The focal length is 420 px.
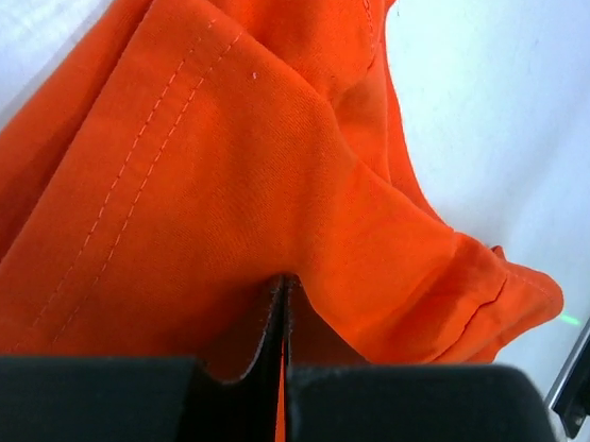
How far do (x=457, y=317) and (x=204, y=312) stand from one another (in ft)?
0.378

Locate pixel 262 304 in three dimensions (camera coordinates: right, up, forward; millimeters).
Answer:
(-9, -23, 114)

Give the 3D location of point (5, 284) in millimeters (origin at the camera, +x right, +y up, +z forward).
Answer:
(-69, -15, 99)

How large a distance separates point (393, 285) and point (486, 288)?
48mm

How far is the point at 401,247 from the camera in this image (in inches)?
6.60

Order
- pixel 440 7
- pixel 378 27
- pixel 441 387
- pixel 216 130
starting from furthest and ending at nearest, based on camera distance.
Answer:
1. pixel 440 7
2. pixel 378 27
3. pixel 216 130
4. pixel 441 387

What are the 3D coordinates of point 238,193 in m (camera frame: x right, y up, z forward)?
(-0.017, 0.008, 0.126)

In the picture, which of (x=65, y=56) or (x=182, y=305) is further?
(x=182, y=305)

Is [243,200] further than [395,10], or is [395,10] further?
[395,10]

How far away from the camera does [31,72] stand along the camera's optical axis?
0.096 meters

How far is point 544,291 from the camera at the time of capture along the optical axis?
20.6 cm

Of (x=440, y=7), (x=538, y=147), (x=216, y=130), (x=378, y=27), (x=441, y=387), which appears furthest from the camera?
(x=538, y=147)

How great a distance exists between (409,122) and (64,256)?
138mm

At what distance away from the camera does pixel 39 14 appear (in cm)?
9.4

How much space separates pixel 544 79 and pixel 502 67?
4.9 centimetres

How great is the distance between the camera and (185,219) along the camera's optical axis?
0.120 meters

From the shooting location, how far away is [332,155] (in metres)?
0.138

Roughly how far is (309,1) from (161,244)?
0.086 meters

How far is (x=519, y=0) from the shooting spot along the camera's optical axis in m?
0.206

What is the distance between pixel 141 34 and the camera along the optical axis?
0.106 metres

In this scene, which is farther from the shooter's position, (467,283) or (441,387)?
(467,283)

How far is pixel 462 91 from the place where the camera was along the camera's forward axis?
0.638 feet

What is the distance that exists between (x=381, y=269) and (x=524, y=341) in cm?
21.3
